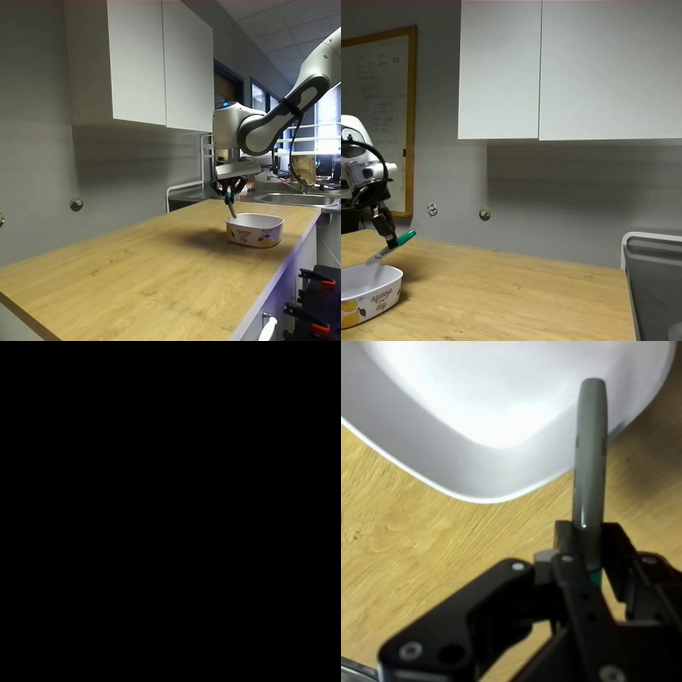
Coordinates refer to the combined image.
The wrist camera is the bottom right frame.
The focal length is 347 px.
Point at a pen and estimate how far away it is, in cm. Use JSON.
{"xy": [591, 469], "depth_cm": 15.6}
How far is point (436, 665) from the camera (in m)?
0.083
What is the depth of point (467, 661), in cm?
8.6
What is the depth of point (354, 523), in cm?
35.8
